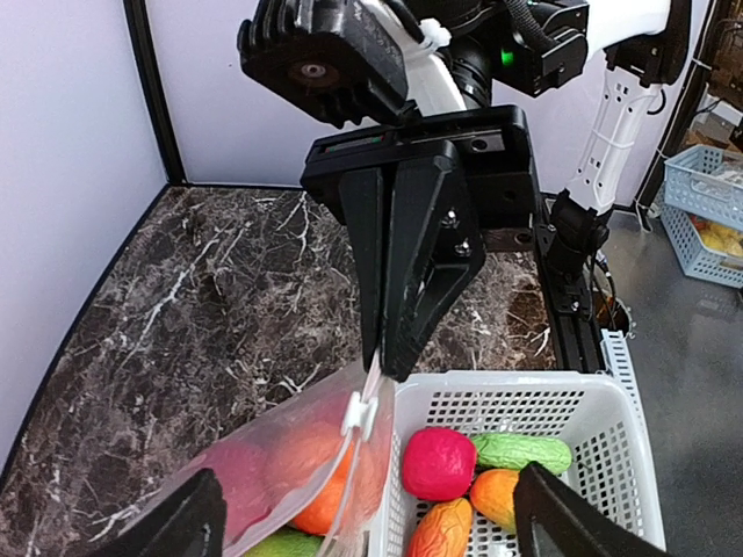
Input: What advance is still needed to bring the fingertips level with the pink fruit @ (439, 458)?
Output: 17.5 centimetres.
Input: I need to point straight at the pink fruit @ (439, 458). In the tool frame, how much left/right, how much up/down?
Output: Right 6.7 centimetres, down 19.5 centimetres.
